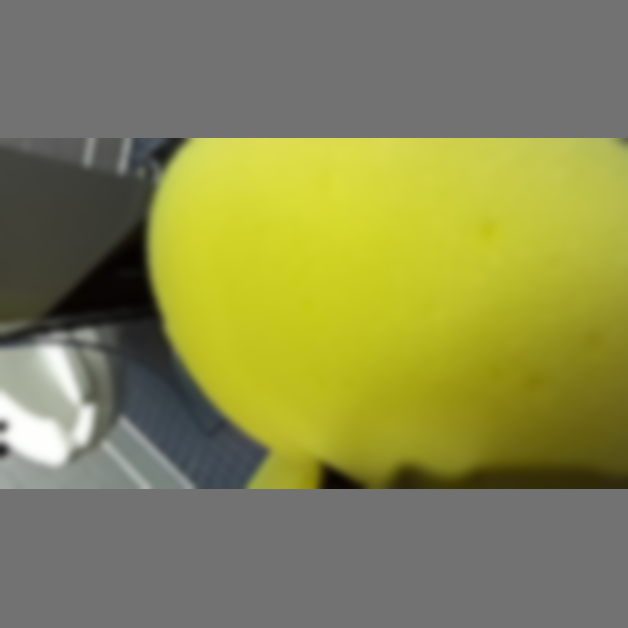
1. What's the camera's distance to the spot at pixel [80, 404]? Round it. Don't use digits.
Fifty centimetres
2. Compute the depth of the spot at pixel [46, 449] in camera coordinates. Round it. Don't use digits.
Fifty-four centimetres
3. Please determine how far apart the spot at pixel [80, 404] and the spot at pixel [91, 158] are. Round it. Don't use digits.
Sixty-three centimetres
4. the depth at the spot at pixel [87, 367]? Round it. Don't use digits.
Fifty centimetres
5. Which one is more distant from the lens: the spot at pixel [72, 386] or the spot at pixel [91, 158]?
The spot at pixel [91, 158]
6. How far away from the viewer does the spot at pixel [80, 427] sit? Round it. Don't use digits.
Fifty-two centimetres
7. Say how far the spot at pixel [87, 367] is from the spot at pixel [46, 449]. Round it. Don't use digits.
Eighteen centimetres
